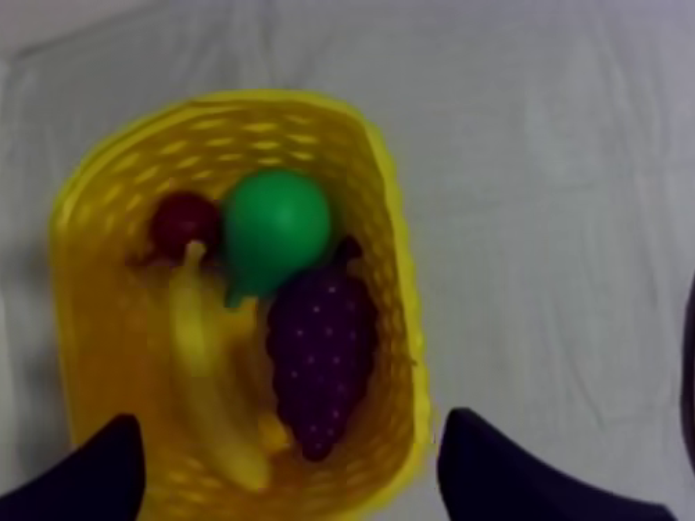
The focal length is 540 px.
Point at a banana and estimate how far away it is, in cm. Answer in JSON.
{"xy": [224, 420], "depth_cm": 33.7}
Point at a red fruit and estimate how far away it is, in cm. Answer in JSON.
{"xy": [187, 219], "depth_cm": 33.2}
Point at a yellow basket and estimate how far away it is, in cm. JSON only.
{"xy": [233, 132], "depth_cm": 29.4}
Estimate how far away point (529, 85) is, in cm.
34.4
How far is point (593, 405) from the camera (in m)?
0.317
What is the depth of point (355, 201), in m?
0.297
